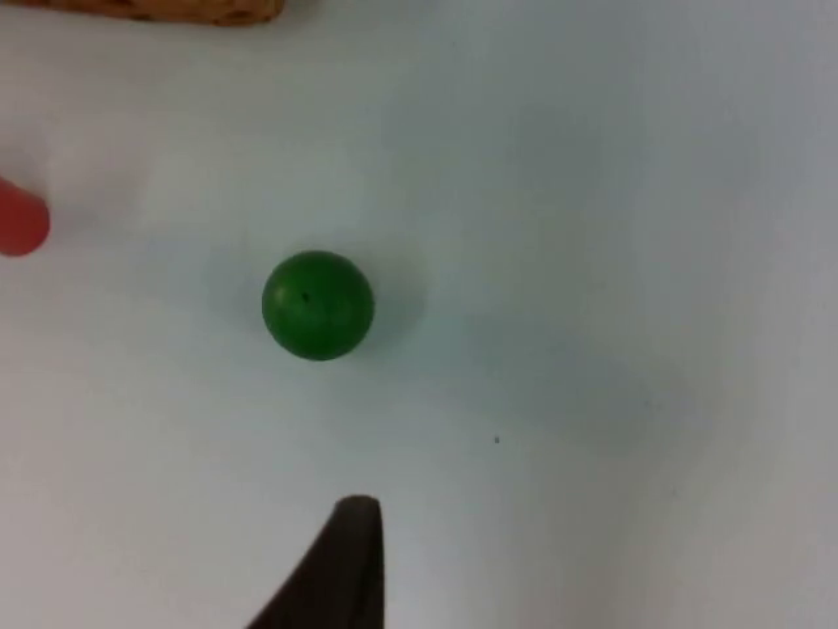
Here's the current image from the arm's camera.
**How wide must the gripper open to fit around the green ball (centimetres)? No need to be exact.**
approximately 4 cm

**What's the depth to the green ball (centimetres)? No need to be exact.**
approximately 31 cm

